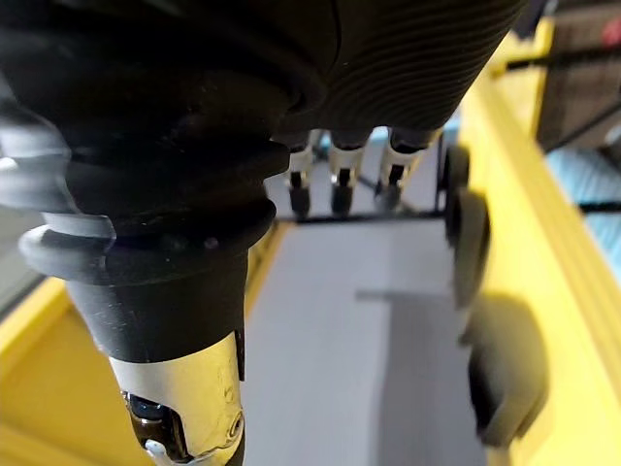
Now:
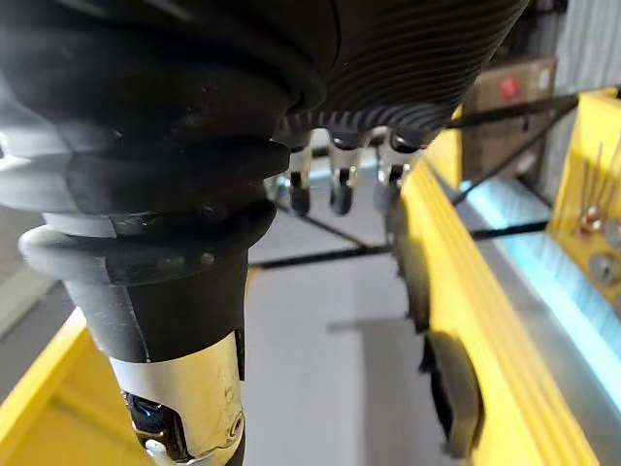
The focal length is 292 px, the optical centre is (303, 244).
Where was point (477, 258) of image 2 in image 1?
[568, 208]
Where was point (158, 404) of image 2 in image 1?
on the gripper
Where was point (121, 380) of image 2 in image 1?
on the gripper
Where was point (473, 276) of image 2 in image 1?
[562, 227]
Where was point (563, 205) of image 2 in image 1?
out of view
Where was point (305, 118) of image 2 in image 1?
on the gripper
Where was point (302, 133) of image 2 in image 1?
on the gripper
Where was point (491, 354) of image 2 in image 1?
[582, 323]
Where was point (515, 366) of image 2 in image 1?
[616, 340]
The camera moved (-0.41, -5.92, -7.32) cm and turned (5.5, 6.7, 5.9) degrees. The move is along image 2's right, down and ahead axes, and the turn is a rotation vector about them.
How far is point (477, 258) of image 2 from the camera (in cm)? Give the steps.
Same point in image 1: (568, 208)
Lens distortion: small
Corrected for the turn = (568, 208) rotated by (-5.5, -6.7, -5.9) degrees = (506, 215)
Shift in y = 215 - 258 = -43 px
Pixels from centre = 215 - 244 = -29 px
Depth = (focal length * move down - pixels from centre * move ahead) / shift = (292 * (-5.92) - (-29) * (-7.32)) / (-43) = (-1728.64 - 212.28) / (-43) = -1940.92 / (-43) = 45.1 cm
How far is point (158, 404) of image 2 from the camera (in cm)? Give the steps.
Same point in image 1: it moves with the camera, so can't triangulate
Depth by eye ~ 6.7 cm
